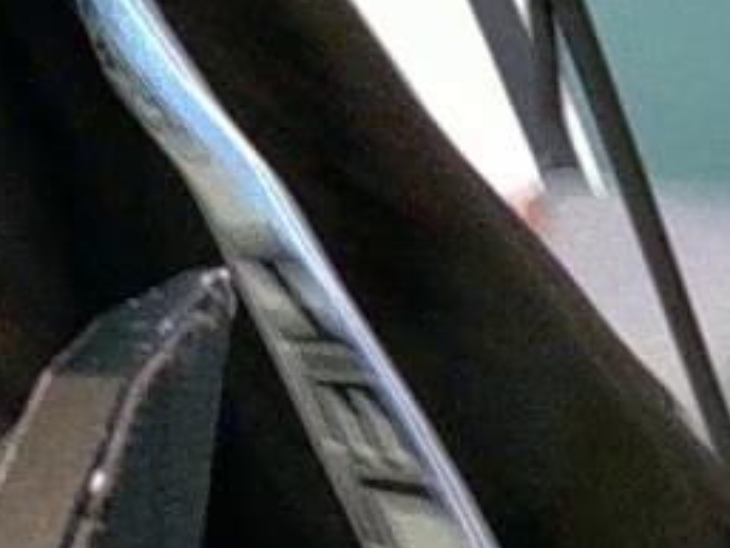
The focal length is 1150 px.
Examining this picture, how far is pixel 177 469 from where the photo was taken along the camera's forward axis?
9.5 centimetres

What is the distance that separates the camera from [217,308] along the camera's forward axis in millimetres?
107

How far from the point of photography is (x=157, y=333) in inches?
3.83

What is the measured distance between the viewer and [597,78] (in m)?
0.740
